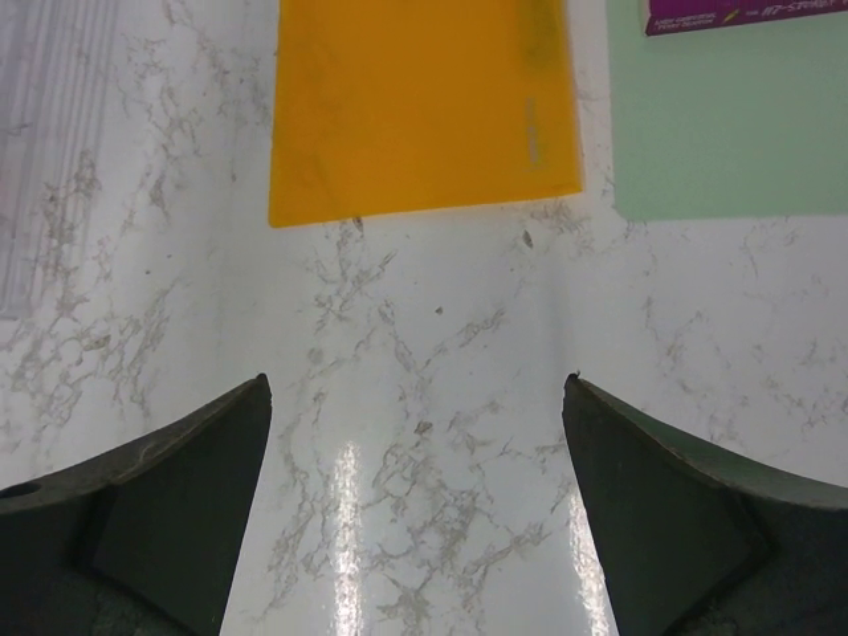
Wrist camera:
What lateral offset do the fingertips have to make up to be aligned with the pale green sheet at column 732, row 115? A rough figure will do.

Taken left-right from the claw, the pale green sheet at column 732, row 115 is located 22 centimetres to the right.

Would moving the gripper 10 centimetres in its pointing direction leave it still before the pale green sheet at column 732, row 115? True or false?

true

